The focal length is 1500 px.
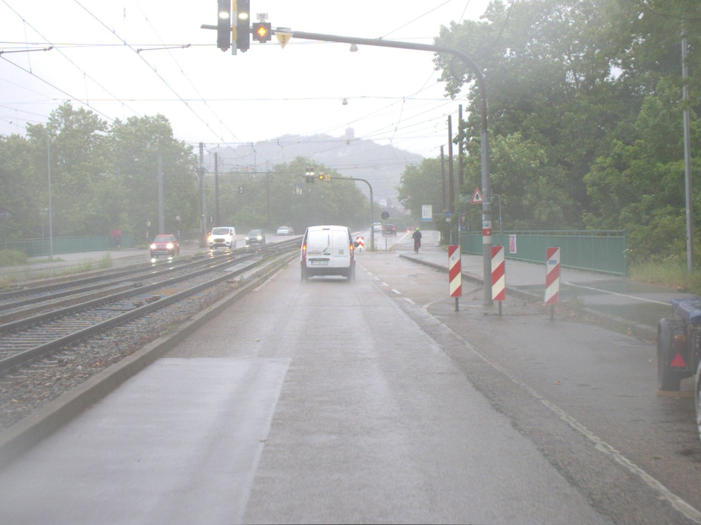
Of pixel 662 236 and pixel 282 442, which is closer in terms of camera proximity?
pixel 282 442

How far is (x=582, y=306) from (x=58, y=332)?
10607mm

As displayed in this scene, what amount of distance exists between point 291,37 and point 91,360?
600 inches

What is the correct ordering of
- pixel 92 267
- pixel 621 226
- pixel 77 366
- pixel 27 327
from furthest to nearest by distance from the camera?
1. pixel 92 267
2. pixel 621 226
3. pixel 27 327
4. pixel 77 366

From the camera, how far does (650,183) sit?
48.2 metres

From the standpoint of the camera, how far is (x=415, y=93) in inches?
1086

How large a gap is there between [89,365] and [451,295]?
13.8 metres

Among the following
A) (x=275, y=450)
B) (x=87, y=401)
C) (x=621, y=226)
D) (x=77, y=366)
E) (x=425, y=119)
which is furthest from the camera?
(x=621, y=226)

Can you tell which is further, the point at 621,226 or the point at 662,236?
the point at 621,226

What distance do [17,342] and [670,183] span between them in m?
30.5

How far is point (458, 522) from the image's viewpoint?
309 inches

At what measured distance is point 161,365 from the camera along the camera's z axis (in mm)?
16566

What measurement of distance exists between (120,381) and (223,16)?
17857 mm

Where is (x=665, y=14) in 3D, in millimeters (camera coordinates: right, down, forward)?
(6232, -4876, 29696)

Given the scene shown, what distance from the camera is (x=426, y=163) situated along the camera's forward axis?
27.8 m

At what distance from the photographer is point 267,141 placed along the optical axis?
3146 centimetres

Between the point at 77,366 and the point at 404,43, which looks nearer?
the point at 77,366

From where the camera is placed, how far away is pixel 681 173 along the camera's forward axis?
45.7 m

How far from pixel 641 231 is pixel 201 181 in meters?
18.7

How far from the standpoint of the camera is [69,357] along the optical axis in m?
18.3

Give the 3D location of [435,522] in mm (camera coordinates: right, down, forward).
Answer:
(445, 1347, 7824)

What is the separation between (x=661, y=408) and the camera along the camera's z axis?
1331 cm

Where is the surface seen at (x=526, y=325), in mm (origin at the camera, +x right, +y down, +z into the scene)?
(2833, 1004, 24093)
